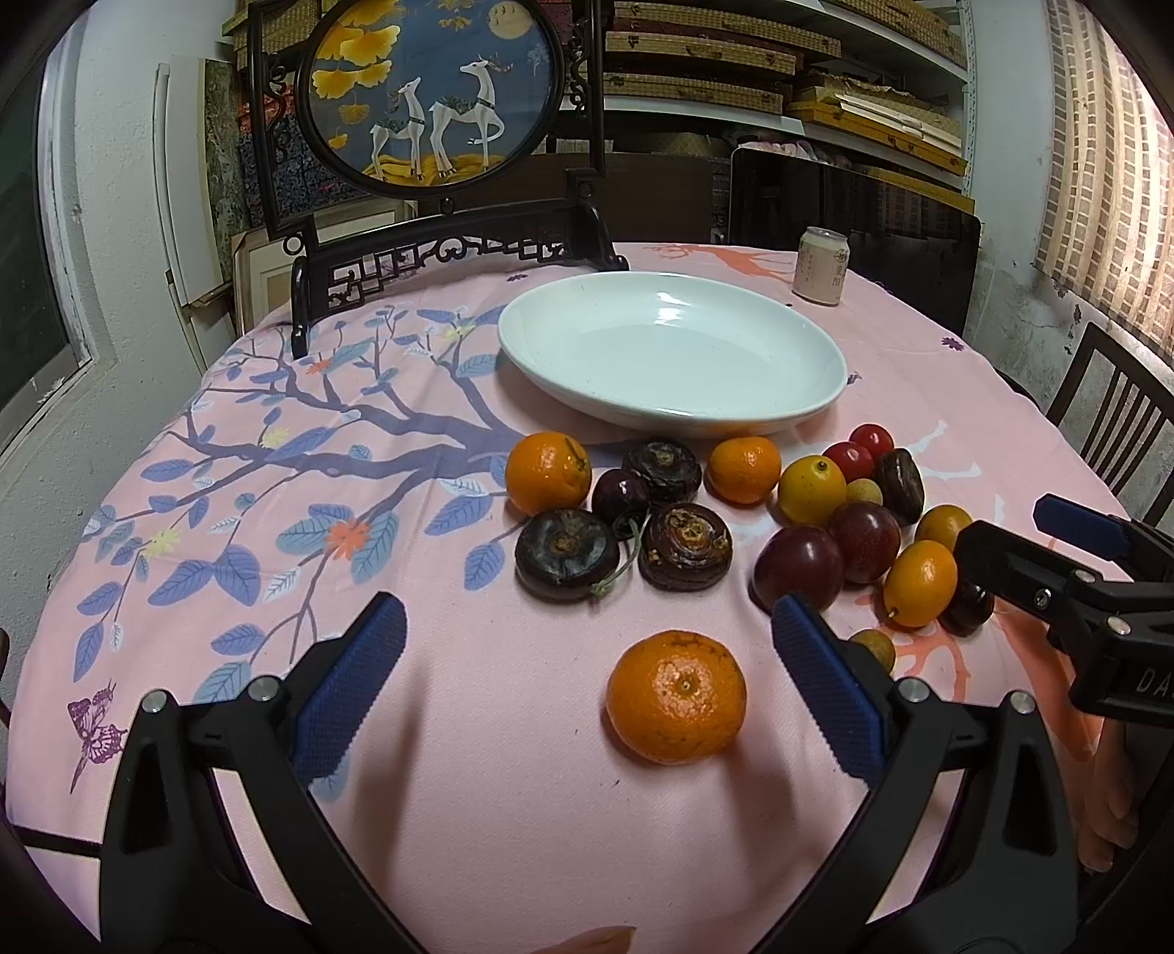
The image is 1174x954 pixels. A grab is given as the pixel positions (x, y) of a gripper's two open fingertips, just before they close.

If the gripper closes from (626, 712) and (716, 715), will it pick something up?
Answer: No

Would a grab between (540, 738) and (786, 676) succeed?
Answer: Yes

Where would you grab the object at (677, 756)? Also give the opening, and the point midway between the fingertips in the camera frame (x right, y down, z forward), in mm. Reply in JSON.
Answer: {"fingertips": [[584, 669], [762, 743]], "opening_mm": 68, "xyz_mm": [29, 82, 134]}

